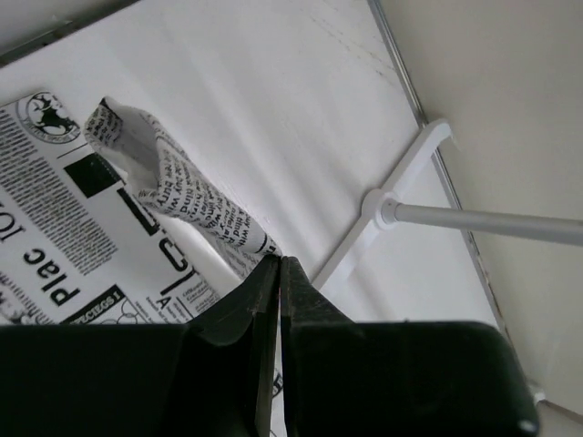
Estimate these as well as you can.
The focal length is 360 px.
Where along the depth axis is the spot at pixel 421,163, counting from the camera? About 52.9 centimetres
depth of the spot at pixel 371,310 About 53.0 centimetres
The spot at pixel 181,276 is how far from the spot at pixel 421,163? About 37.4 centimetres
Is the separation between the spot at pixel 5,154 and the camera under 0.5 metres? Yes
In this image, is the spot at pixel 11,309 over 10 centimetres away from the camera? Yes
